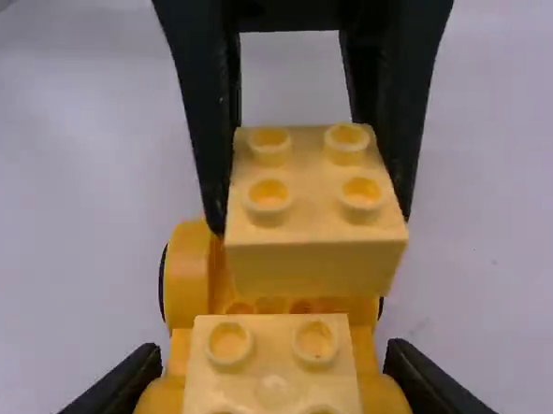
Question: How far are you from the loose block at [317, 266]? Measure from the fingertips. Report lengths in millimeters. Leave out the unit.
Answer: 38

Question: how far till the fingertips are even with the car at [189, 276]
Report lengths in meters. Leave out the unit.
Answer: 0.006

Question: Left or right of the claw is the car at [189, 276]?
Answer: left

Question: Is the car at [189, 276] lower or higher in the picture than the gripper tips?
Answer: higher

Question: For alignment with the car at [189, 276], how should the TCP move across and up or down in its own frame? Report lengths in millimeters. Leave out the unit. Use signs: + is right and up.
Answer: -22, 23

